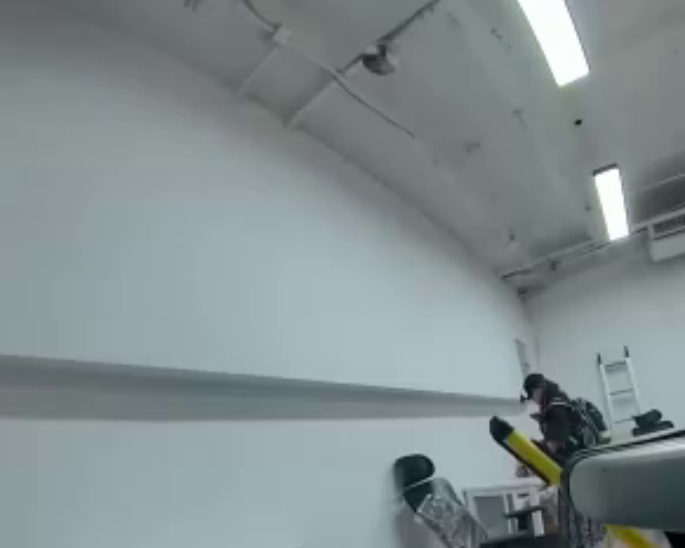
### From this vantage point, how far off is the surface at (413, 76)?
About 240.8cm from the camera.

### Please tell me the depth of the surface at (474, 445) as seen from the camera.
It's 241.6cm away.

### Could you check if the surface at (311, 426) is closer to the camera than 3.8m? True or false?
True

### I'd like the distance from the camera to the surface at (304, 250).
It's 197.1cm away.

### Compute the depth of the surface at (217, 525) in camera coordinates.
111.5cm.

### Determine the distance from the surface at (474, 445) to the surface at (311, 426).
approx 155.6cm

